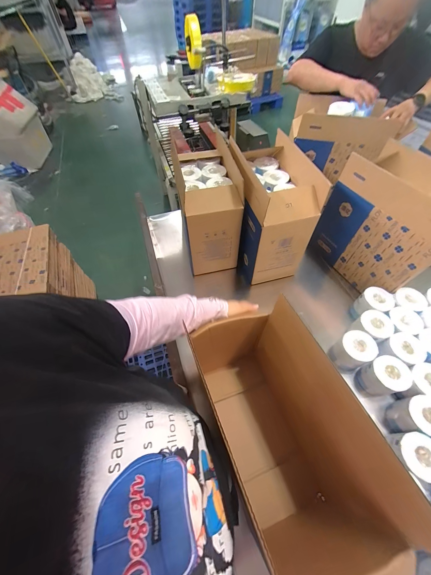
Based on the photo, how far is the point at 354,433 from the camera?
1.325 ft

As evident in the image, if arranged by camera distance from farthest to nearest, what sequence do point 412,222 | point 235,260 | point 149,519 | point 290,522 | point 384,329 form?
1. point 235,260
2. point 384,329
3. point 412,222
4. point 290,522
5. point 149,519

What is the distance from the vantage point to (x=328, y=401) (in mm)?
452

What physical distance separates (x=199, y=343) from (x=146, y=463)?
1.298ft

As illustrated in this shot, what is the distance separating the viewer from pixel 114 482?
185 millimetres

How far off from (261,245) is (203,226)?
21.7 centimetres

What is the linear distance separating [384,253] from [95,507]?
964mm

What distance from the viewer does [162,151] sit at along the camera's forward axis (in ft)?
6.866

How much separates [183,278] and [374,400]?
0.944m

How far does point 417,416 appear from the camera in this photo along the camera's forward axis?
1.972 ft

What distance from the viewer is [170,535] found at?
0.195 m

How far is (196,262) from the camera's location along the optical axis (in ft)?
3.129

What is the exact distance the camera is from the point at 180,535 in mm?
200

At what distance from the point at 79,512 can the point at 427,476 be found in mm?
763

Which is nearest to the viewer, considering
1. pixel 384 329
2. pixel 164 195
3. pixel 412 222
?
pixel 412 222

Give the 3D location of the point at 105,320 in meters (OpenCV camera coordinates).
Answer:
(-0.136, 0.041, 0.277)

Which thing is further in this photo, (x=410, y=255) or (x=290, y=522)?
(x=410, y=255)

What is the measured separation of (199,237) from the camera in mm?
844

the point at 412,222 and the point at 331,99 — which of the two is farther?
the point at 331,99

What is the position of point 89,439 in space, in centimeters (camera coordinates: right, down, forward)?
(-10.0, 12.1, 17.9)

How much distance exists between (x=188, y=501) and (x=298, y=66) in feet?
4.811

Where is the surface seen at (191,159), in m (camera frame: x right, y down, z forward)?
(-0.098, -0.525, 0.919)

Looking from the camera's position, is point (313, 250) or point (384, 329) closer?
point (384, 329)
